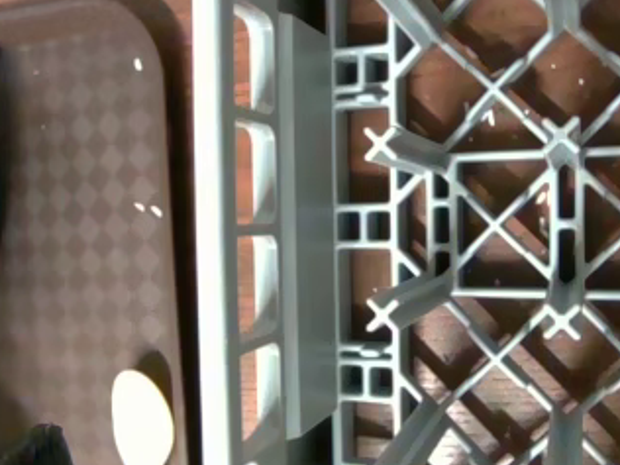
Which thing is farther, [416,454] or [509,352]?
[509,352]

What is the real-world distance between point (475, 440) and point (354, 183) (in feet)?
0.415

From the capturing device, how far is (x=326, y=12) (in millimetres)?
276

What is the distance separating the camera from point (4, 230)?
37.3 cm

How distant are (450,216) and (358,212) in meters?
0.042

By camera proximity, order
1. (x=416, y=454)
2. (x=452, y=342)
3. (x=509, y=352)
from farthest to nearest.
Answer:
(x=452, y=342)
(x=509, y=352)
(x=416, y=454)

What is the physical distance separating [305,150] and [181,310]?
122mm

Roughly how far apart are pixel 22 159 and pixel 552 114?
0.918ft

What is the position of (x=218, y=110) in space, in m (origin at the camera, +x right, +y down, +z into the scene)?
(-0.028, -0.038, 0.205)

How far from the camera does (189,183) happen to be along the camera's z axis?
32.6 centimetres

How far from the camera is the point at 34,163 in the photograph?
363 mm

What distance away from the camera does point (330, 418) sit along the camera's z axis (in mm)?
281

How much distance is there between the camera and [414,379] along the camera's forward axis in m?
0.271

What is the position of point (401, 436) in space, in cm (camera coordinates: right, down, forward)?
(3.3, 7.2, 22.2)

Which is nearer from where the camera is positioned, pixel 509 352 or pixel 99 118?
pixel 509 352

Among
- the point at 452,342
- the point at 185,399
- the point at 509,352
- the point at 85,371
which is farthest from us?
the point at 85,371

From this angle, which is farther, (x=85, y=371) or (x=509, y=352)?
(x=85, y=371)

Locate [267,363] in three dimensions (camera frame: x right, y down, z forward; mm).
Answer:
(-15, 48, 234)

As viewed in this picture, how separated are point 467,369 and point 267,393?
9.0 centimetres

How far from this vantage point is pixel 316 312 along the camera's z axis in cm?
26.3

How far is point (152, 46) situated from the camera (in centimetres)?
32.5

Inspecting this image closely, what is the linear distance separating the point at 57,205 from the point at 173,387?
0.118 m

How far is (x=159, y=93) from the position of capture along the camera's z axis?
0.326 meters
